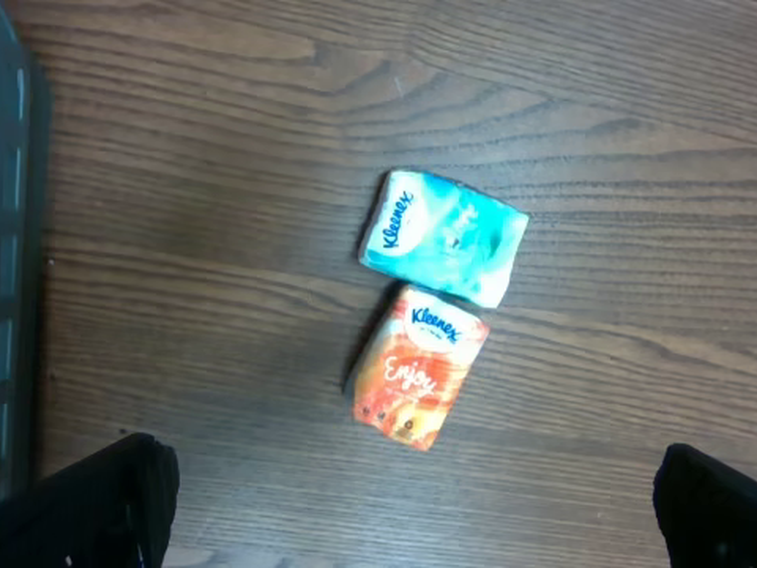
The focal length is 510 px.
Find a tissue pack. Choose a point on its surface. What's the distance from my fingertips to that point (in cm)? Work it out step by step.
Where the fingertips would meet: at (405, 466), depth ≈ 9.5 cm
Tissue pack: at (445, 234), depth ≈ 25.7 cm
Ahead = object depth - fingertip depth = 25.7 - 9.5 = 16.2 cm
Right of the fingertips ≈ 1.8 cm
Down from the fingertips ≈ -5.9 cm
Distance = √(ahead² + right² + down²) = √(16.2² + 1.8² + (-5.9)²) = 17.3 cm
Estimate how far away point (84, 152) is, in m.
0.26
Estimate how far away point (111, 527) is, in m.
0.08
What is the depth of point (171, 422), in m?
0.28
